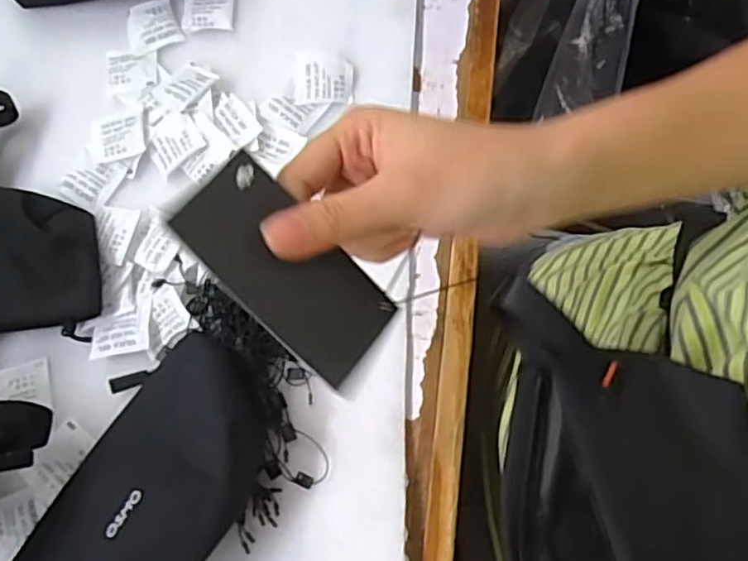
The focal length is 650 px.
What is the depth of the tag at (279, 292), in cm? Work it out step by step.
Edge pixels: (200, 188), (366, 354)
Real size ≈ 8.7 cm
Apparent size = √((366 − 200)² + (354 − 188)²) = 235 px
Distance from the camera = focal length × real size ÷ apparent size = 650 × 8.7 ÷ 235 = 24.1 cm
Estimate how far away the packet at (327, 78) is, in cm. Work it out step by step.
Edge pixels: (293, 78), (354, 78)
Real size ≈ 4.3 cm
Apparent size = 354 − 293 = 61 px
Distance from the camera = focal length × real size ÷ apparent size = 650 × 4.3 ÷ 61 = 45.8 cm
